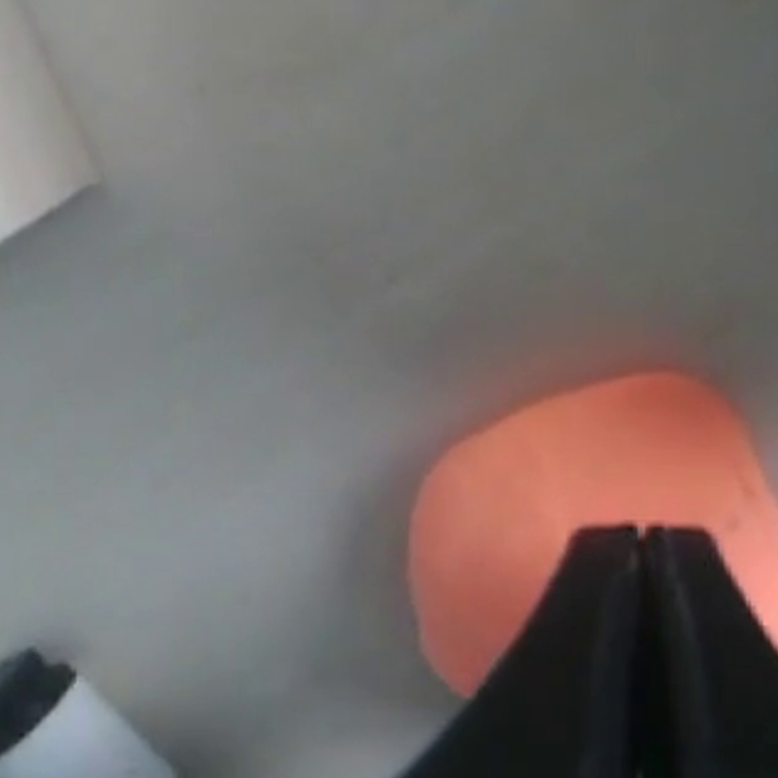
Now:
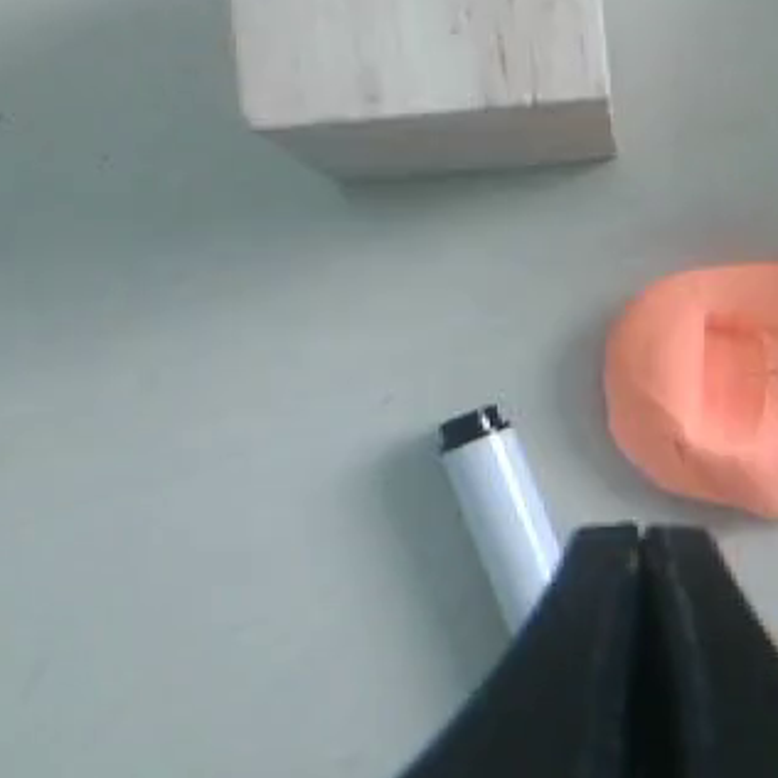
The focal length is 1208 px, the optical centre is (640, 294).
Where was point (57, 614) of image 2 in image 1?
out of view
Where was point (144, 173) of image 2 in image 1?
out of view
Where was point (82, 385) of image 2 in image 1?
out of view
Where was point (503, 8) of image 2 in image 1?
out of view
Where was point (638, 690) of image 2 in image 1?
on the gripper
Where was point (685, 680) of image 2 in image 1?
on the gripper
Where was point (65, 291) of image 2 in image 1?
out of view
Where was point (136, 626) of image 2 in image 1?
out of view
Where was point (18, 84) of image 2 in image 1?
out of view
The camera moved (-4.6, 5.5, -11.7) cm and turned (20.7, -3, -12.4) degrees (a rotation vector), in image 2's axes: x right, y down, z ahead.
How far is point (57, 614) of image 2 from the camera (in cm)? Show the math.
In image 1: out of view, so can't triangulate
Depth by eye ≈ 25.2 cm
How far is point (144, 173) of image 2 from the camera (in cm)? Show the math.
In image 1: out of view, so can't triangulate
Depth by eye ≈ 25.6 cm
